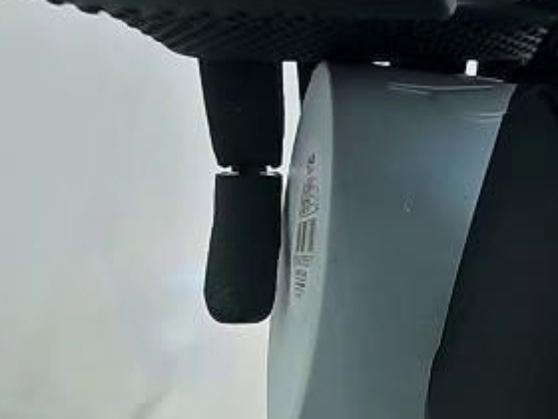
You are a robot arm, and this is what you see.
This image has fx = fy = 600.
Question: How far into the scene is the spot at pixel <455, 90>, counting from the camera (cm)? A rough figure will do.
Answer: 9

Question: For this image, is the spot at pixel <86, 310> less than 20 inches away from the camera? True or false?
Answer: false

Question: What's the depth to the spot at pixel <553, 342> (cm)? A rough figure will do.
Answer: 6

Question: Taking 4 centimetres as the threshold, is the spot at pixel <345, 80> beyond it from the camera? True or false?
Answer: true

